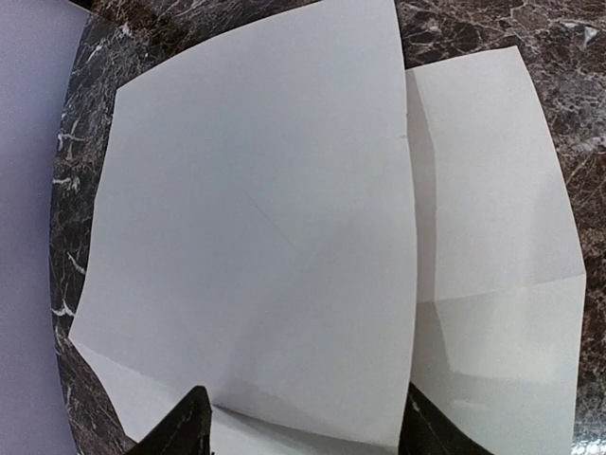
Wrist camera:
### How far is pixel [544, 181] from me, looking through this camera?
approx. 8.3 cm

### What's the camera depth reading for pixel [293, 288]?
approx. 11.3 cm

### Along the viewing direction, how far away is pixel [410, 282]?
approx. 9.8 cm

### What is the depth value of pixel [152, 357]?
approx. 14.4 cm

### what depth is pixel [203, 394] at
approx. 8.4 cm

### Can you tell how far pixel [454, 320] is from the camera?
approx. 9.5 cm

